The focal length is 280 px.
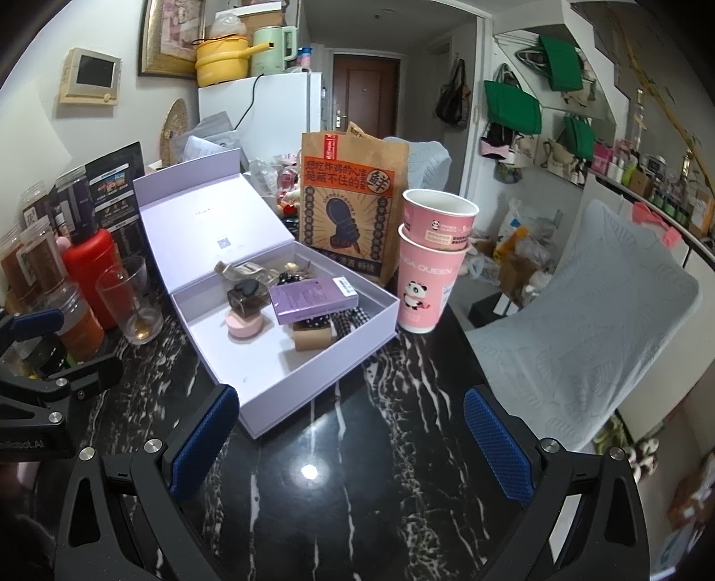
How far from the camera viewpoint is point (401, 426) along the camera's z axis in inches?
10.32

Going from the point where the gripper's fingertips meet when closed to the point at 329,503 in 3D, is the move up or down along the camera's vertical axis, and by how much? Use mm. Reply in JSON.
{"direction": "down", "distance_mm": 138}

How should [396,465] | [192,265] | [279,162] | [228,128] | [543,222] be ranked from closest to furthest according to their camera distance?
[396,465], [192,265], [228,128], [279,162], [543,222]

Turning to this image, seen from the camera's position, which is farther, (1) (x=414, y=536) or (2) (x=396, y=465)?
(2) (x=396, y=465)

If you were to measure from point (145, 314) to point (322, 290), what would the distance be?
25.8 centimetres

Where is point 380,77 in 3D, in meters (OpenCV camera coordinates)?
(0.389, -3.109, 2.804)

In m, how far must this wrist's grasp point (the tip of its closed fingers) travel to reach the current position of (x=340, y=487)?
0.15

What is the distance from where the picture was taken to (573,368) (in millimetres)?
530

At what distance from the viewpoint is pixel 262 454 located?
23.0 centimetres

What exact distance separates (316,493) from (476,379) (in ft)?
0.74

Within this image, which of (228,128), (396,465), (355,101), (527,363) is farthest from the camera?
(355,101)

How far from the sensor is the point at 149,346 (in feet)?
1.05

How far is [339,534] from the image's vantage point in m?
0.17

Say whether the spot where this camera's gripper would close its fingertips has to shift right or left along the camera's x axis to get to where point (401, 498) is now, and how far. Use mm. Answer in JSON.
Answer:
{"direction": "right", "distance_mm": 43}

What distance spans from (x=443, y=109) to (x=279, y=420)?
92.62 inches

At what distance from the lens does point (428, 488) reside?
8.17 inches

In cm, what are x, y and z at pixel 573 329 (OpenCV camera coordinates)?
(58.8, 6.4, 55.6)

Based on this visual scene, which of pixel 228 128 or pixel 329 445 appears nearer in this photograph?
pixel 329 445

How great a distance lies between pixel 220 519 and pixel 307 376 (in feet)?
0.55

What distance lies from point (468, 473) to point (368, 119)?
4053 mm

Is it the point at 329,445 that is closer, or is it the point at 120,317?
the point at 329,445

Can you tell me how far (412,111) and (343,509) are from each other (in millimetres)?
3700

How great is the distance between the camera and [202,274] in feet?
1.16

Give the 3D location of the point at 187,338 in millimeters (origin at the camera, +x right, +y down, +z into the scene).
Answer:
(-234, 47, 341)

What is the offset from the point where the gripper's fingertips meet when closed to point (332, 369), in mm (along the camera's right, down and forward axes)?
(-22, 32, 159)

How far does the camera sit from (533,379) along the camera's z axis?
0.60 metres

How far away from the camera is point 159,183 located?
1.227ft
